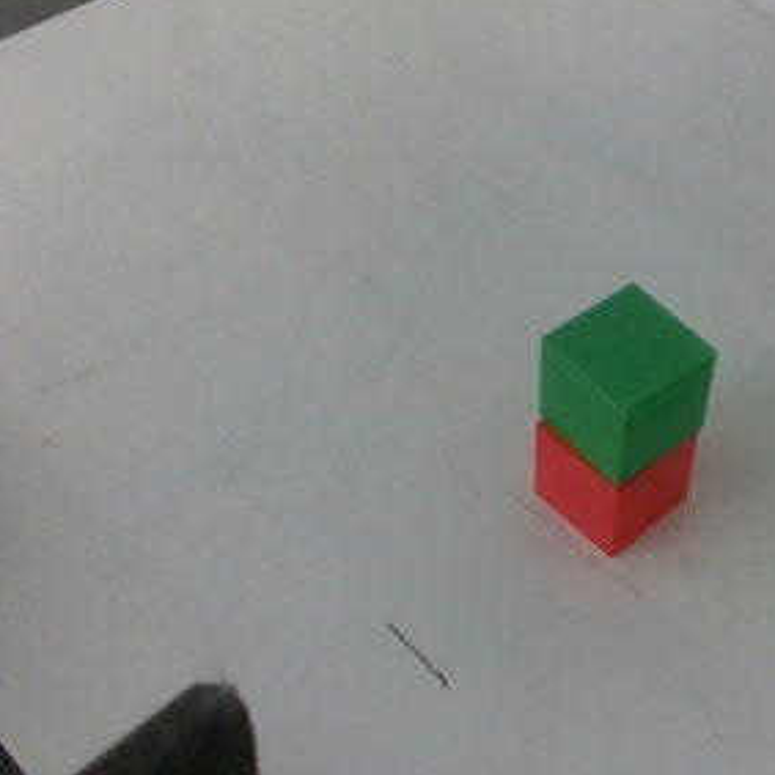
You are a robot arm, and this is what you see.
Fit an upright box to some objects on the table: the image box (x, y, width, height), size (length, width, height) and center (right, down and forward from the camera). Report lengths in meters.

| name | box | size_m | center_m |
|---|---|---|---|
| red cube | [536, 420, 162, 135] | [0.068, 0.034, 0.050] | [0.098, 0.048, 0.529] |

